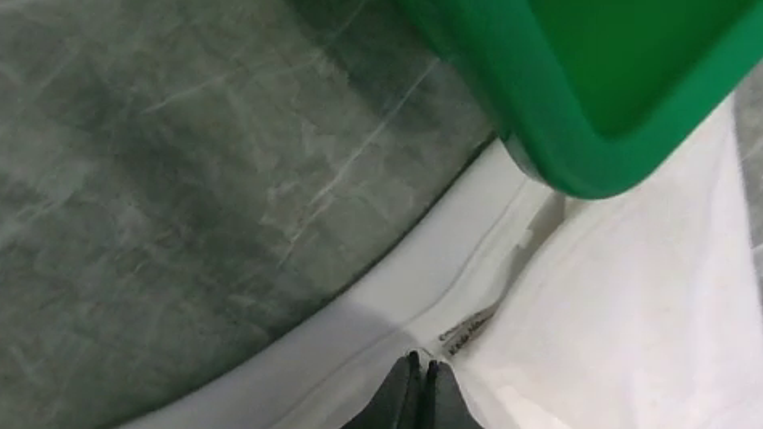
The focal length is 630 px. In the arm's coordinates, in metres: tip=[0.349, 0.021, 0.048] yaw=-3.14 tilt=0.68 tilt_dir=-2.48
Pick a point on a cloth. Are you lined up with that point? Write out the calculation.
Cloth: at (620, 375)
Going straight down, the gripper lands at: (368, 317)
Offset right in the image ≈ 0.094 m
Offset up in the image ≈ -0.046 m
Image right, in the arm's axes = (cos(yaw), sin(yaw)) = (cos(-3.14), sin(-3.14)) = (-1.000, -0.002)
Image up, in the arm's axes = (-sin(yaw), cos(yaw)) = (0.002, -1.000)
Move = offset right × image right + offset up × image up = 0.094 × (-1.000, -0.002) + (-0.046) × (0.002, -1.000) = (-0.094, 0.046) m
New position = tip + move = (0.349, 0.021) + (-0.094, 0.046) = (0.255, 0.067) m
Distance to move = √((-0.094)² + 0.046²) = 0.105 m
Lined up (within 0.02 m)? 0.105 ≥ 0.02, so no
